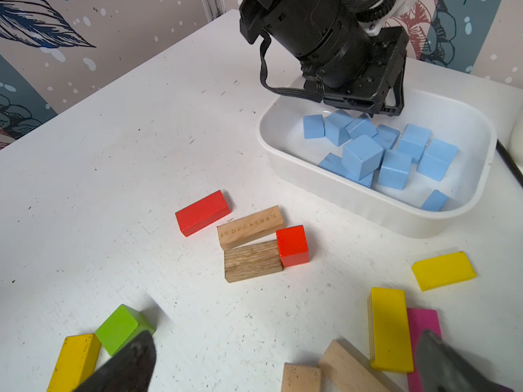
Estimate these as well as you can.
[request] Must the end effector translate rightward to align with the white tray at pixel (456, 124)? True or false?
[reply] true
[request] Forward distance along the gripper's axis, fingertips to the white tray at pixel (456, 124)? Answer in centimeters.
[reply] 25 centimeters
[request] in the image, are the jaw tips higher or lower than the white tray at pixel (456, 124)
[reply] lower
